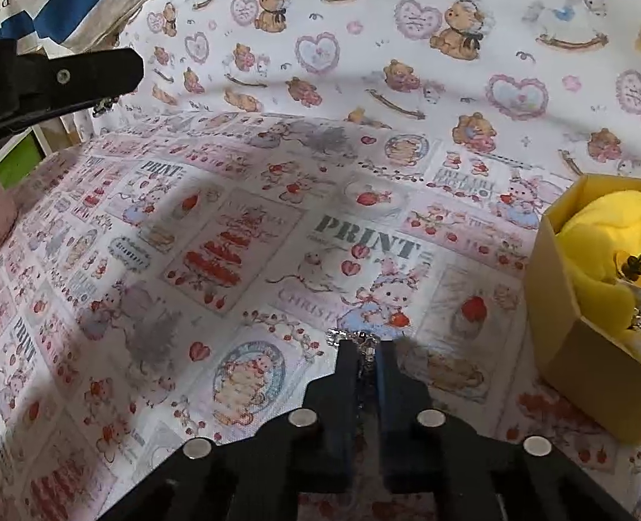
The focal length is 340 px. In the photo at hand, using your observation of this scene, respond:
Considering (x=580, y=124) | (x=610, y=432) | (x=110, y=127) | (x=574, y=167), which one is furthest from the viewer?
(x=110, y=127)

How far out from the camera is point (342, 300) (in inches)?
5.78

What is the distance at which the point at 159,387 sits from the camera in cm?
13.1

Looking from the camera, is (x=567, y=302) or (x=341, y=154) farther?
(x=341, y=154)

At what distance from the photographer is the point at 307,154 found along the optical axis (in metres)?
0.218

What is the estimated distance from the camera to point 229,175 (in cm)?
21.7

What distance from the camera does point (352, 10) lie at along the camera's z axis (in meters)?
0.170

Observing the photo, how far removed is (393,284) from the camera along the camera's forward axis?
0.482 feet

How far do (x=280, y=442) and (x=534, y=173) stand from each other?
0.650ft

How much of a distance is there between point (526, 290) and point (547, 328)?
0.032 m

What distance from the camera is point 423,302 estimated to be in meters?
0.139

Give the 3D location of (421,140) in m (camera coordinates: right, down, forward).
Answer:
(0.065, -0.080, 0.210)

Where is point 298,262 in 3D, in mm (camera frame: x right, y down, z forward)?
(-11, 1, 165)

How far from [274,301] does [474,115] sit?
0.160 metres

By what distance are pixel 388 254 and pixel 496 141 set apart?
0.110 m

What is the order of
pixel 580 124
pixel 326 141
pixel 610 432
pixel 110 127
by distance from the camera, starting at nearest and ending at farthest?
pixel 610 432, pixel 580 124, pixel 326 141, pixel 110 127

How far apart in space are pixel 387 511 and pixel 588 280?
9.9 cm

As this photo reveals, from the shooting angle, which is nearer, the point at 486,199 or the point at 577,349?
the point at 577,349

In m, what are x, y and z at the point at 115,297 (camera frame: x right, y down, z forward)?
(-0.117, 0.021, 0.169)

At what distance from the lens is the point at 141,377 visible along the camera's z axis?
135 mm

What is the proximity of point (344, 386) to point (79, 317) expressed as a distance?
6.59 inches

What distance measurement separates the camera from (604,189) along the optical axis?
123mm

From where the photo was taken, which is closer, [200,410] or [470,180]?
[200,410]
